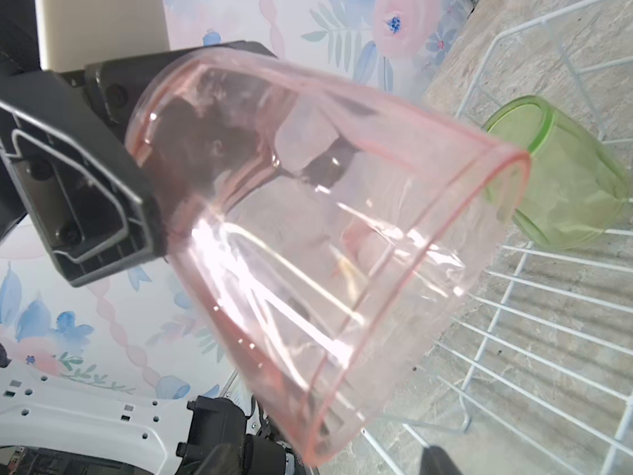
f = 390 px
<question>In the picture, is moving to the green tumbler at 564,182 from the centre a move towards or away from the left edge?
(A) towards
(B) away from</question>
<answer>(B)</answer>
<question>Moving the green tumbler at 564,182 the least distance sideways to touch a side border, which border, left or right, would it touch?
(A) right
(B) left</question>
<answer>(A)</answer>
